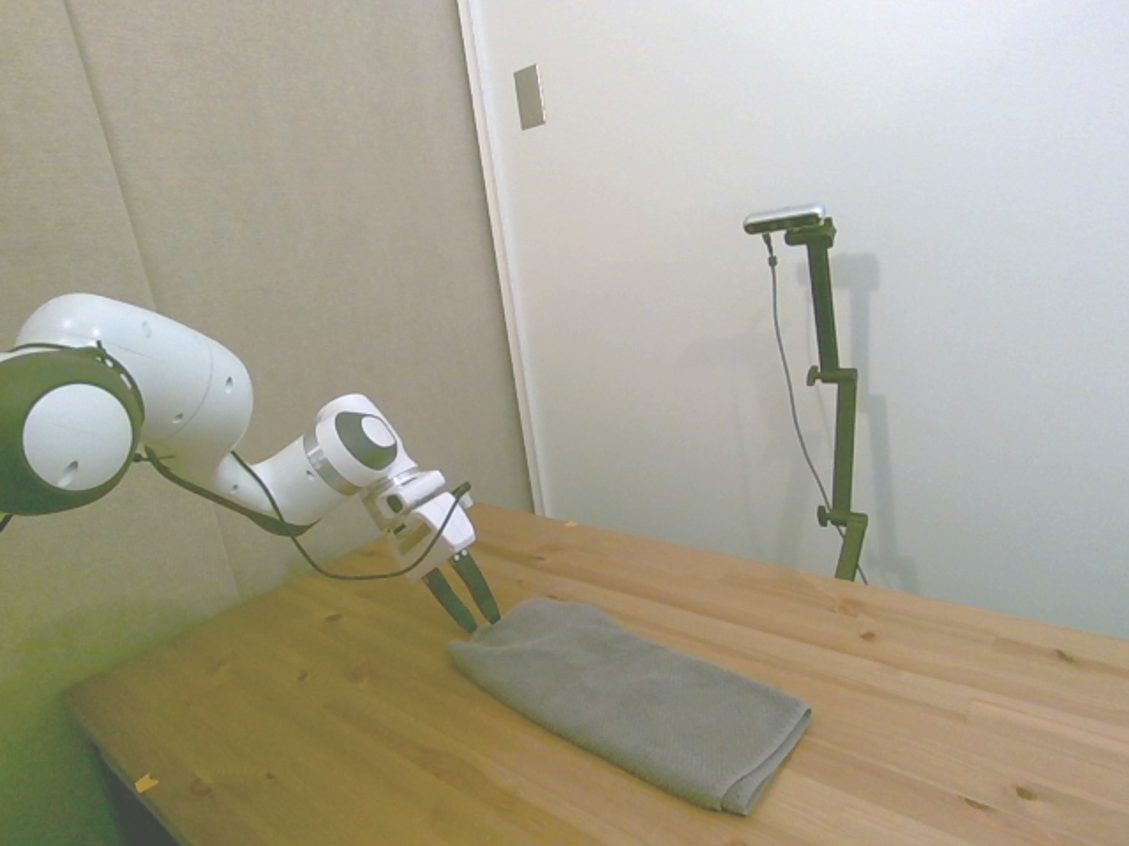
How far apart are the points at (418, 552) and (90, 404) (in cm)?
51.9
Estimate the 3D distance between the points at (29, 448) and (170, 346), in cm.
17.0
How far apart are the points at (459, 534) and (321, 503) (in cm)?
16.6
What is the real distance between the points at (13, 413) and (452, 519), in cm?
49.0
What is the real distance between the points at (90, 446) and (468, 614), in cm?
59.1
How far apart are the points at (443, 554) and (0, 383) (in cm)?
52.2
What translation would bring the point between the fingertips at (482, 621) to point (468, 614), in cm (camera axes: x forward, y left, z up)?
3.7, 2.4, -0.1
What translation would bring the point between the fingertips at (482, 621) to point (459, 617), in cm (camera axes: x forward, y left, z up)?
2.9, 3.5, -0.3
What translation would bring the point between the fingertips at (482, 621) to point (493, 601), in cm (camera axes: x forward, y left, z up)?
-3.5, -1.8, 3.5
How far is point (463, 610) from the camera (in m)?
0.954
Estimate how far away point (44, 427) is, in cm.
42.5
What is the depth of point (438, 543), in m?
0.866
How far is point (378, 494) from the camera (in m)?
0.892
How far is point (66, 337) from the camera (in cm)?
51.3
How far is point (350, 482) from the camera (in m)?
0.818
